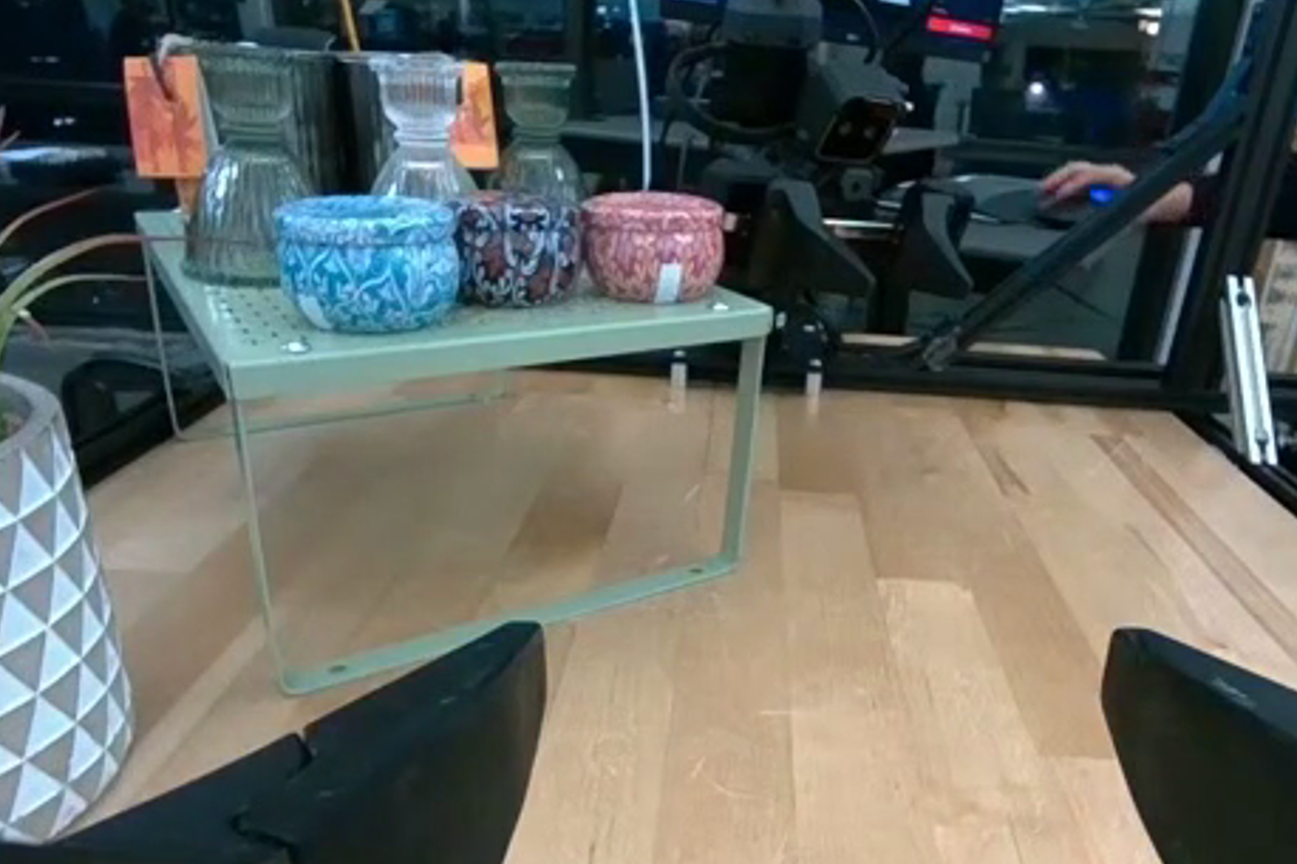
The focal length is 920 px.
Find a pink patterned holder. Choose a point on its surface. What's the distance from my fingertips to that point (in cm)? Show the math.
Where the fingertips would meet: at (821, 666), depth ≈ 11.0 cm
Pink patterned holder: at (649, 228), depth ≈ 37.8 cm
Forward = object depth - fingertip depth = 37.8 - 11.0 = 26.8 cm
Right of the fingertips ≈ -4.6 cm
Down from the fingertips ≈ -13.4 cm
Distance = √(forward² + right² + down²) = √(26.8² + (-4.6)² + (-13.4)²) = 30.3 cm
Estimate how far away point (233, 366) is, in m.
0.293
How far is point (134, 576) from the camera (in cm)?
42.5
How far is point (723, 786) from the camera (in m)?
0.327
